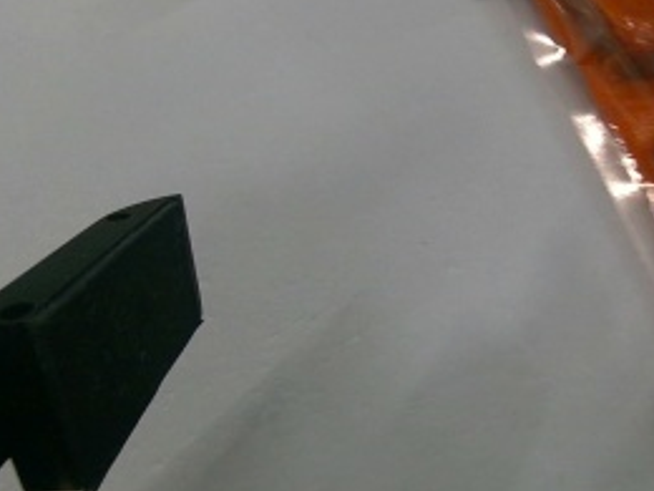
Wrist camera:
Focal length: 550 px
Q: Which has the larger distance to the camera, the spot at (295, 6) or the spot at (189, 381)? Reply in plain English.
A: Farther: the spot at (295, 6)
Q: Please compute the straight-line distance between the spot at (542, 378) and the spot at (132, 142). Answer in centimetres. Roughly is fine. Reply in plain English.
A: ~13 centimeters
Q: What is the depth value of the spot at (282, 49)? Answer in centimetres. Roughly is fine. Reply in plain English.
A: It's about 19 centimeters away.
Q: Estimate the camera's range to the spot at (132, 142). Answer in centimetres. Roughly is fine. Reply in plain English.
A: 17 centimeters from the camera.
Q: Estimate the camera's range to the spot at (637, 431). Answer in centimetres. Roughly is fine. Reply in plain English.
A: I'd say 11 centimeters.
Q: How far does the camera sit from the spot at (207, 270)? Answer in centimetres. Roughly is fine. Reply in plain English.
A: 15 centimeters from the camera.
